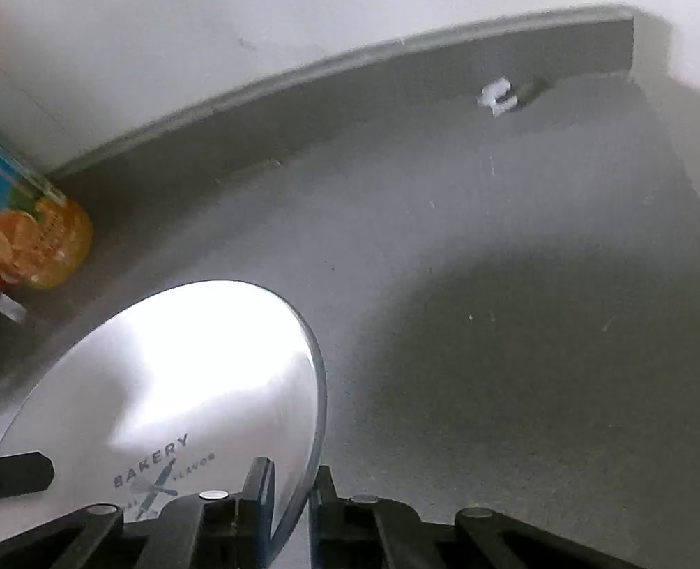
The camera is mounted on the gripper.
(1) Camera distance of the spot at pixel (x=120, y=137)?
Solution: 359 millimetres
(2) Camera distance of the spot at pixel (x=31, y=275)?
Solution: 354 millimetres
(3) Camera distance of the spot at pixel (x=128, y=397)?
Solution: 200 millimetres
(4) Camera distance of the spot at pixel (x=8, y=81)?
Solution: 296 millimetres
